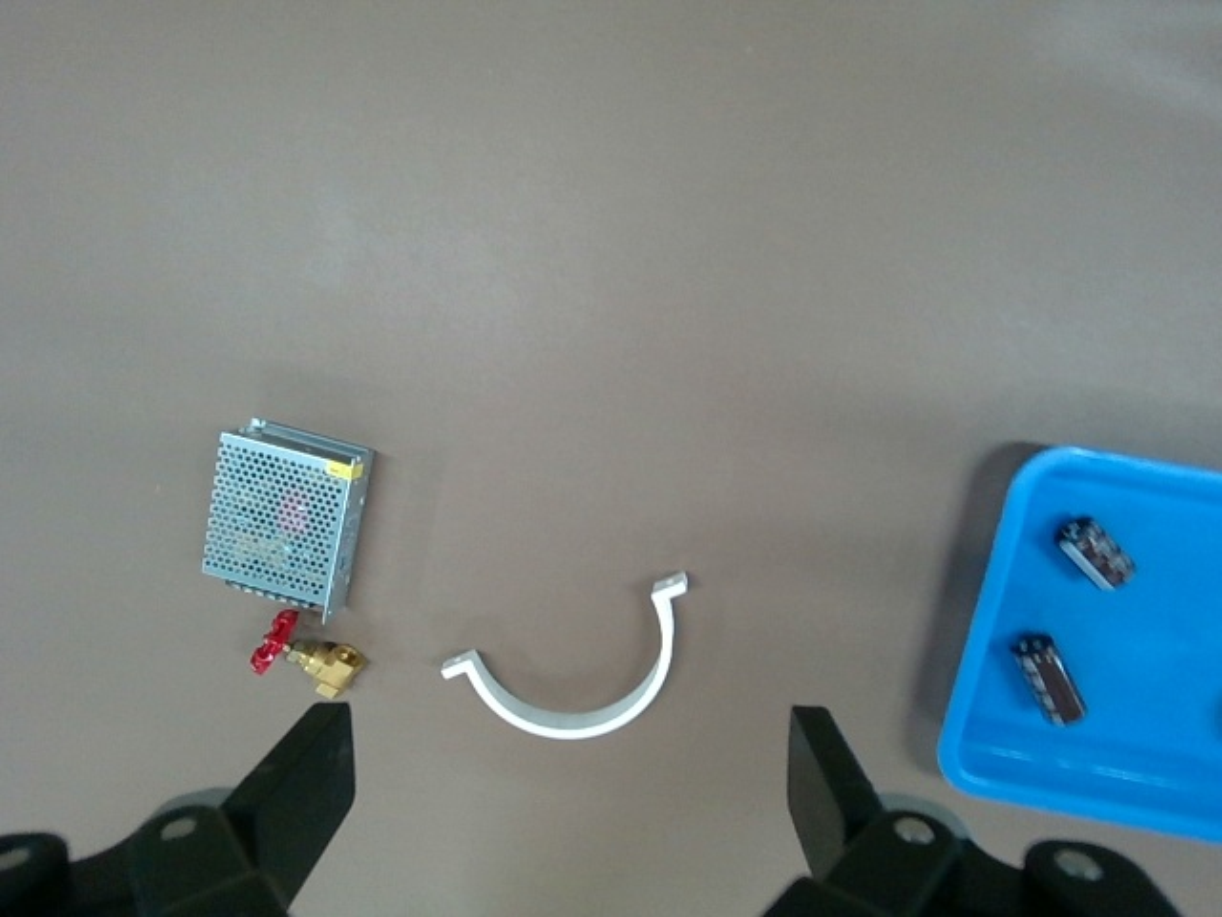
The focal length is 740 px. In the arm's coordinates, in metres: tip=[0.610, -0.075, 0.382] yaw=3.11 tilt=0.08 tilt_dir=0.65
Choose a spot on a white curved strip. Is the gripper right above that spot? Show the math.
White curved strip: pixel (537, 721)
Where the gripper would land: (635, 479)
Gap right in the picture ≈ -0.078 m
Gap up in the picture ≈ -0.186 m
Picture right, in the arm's axes = (cos(yaw), sin(yaw)) = (cos(3.11), sin(3.11)) = (-1.000, 0.032)
Picture up, in the arm's axes = (-sin(yaw), cos(yaw)) = (-0.032, -1.000)
Move = gap right × picture right + gap up × picture up = -0.078 × (-1.000, 0.032) + (-0.186) × (-0.032, -1.000) = (0.084, 0.184) m
Goal = tip + move = (0.610, -0.075) + (0.084, 0.184) = (0.694, 0.109) m
Distance to move = √(0.084² + 0.184²) = 0.202 m
Lined up (within 0.02 m)? 0.202 ≥ 0.02, so no
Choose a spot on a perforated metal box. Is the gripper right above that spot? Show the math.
Perforated metal box: pixel (291, 486)
Where the gripper would land: (635, 479)
Gap right in the picture ≈ -0.245 m
Gap up in the picture ≈ 0.003 m
Picture right, in the arm's axes = (cos(yaw), sin(yaw)) = (cos(3.11), sin(3.11)) = (-1.000, 0.032)
Picture up, in the arm's axes = (-sin(yaw), cos(yaw)) = (-0.032, -1.000)
Move = gap right × picture right + gap up × picture up = -0.245 × (-1.000, 0.032) + 0.003 × (-0.032, -1.000) = (0.245, -0.011) m
Goal = tip + move = (0.610, -0.075) + (0.245, -0.011) = (0.855, -0.086) m
Distance to move = √(0.245² + (-0.011)²) = 0.245 m
Lined up (within 0.02 m)? 0.245 ≥ 0.02, so no
